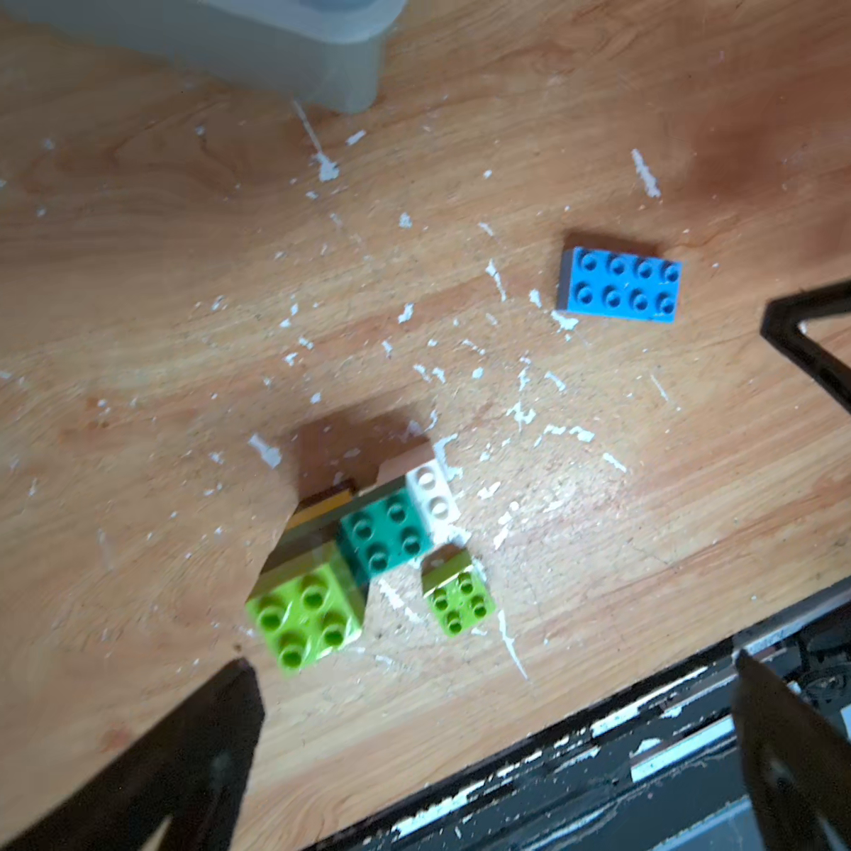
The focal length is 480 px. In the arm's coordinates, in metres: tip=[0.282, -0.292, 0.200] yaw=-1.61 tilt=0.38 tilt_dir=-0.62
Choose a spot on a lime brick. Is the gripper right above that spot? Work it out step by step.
Lime brick: pixel (454, 586)
Where the gripper would land: (426, 475)
Gap right in the image ≈ 0.016 m
Gap up in the image ≈ -0.068 m
Image right, in the arm's axes = (cos(yaw), sin(yaw)) = (cos(-1.61), sin(-1.61)) = (-0.039, -0.999)
Image up, in the arm's axes = (-sin(yaw), cos(yaw)) = (0.999, -0.039)
Move = gap right * image right + gap up * image up = 0.016 * (-0.039, -0.999) + (-0.068) * (0.999, -0.039) = (-0.069, -0.013) m
Goal = tip + move = (0.282, -0.292) + (-0.069, -0.013) = (0.213, -0.305) m
Distance to move = sqrt((-0.069)^2 + (-0.013)^2) = 0.070 m
Lined up (within 0.02 m)? 0.070 >= 0.02, so no
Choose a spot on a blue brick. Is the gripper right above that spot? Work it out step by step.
Blue brick: pixel (610, 285)
Where the gripper would land: (426, 475)
Gap right in the image ≈ 0.102 m
Gap up in the image ≈ 0.087 m
Image right, in the arm's axes = (cos(yaw), sin(yaw)) = (cos(-1.61), sin(-1.61)) = (-0.039, -0.999)
Image up, in the arm's axes = (-sin(yaw), cos(yaw)) = (0.999, -0.039)
Move = gap right * image right + gap up * image up = 0.102 * (-0.039, -0.999) + 0.087 * (0.999, -0.039) = (0.083, -0.105) m
Goal = tip + move = (0.282, -0.292) + (0.083, -0.105) = (0.365, -0.397) m
Distance to move = sqrt(0.083^2 + (-0.105)^2) = 0.134 m
Lined up (within 0.02 m)? 0.134 >= 0.02, so no
